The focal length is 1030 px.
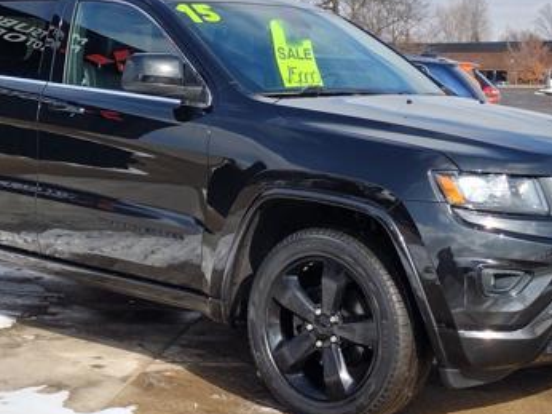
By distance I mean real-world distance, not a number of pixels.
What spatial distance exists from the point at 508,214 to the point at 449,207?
22 centimetres

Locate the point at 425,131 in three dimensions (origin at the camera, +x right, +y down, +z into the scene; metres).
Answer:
(0.60, -0.30, 4.12)

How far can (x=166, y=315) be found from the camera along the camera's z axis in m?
6.15

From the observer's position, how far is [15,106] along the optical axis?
17.4 ft

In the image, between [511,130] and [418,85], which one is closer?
[511,130]

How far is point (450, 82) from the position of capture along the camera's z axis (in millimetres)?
12297

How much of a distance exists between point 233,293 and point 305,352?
429mm

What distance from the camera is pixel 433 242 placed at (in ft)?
12.8

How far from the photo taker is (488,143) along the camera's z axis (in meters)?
4.02

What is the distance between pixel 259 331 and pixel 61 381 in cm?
104

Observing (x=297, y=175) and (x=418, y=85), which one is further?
(x=418, y=85)

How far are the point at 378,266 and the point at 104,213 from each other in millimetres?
1505

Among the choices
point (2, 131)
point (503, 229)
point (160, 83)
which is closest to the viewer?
point (503, 229)

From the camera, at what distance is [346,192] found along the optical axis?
4101 mm

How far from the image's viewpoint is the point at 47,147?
5.13 metres

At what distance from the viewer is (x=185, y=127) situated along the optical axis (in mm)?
4622

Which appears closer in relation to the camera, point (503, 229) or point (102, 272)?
point (503, 229)

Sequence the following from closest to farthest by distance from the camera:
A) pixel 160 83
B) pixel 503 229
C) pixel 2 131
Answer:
pixel 503 229 < pixel 160 83 < pixel 2 131

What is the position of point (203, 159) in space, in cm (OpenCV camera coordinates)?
(-32, -21, 454)

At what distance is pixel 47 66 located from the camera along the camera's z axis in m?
5.29

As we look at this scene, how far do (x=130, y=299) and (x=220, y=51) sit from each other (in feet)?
7.47

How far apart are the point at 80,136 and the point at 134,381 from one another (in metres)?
1.21

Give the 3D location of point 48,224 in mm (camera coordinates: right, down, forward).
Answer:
(-1153, 89, 5187)
